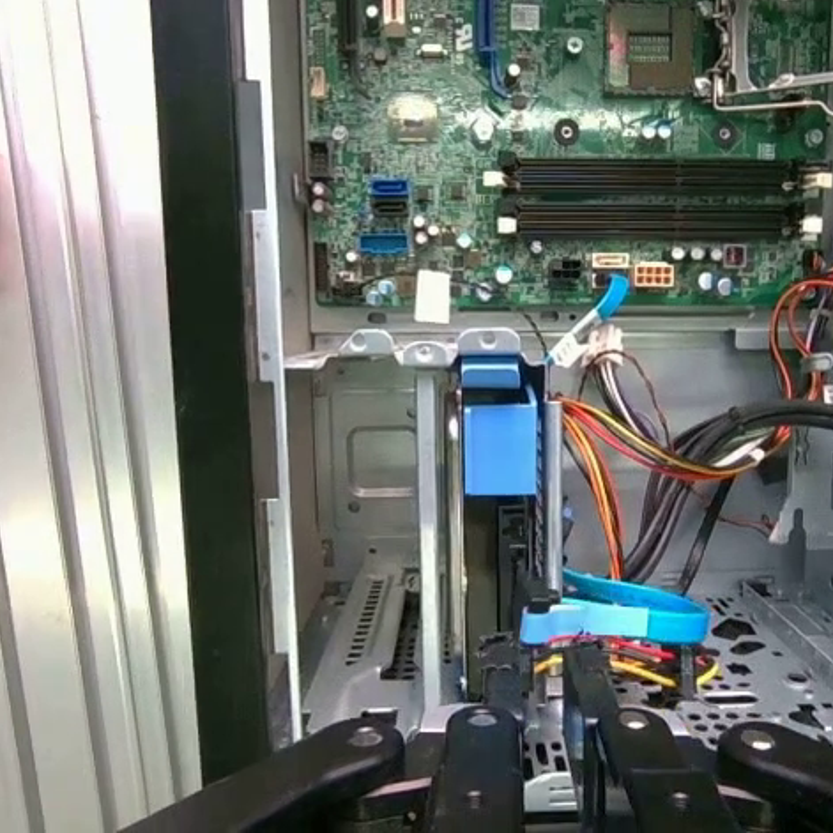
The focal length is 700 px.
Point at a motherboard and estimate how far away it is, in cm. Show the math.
Location: (517, 138)
Endpoints: (308, 146), (825, 146)
Apparent size = 825 - 308 = 517 px
True size ≈ 24.9 cm
Depth = focal length × true size / apparent size = 700 × 24.9 / 517 = 33.7 cm
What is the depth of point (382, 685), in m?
0.25
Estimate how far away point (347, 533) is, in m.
0.37
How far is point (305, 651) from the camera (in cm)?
27.8
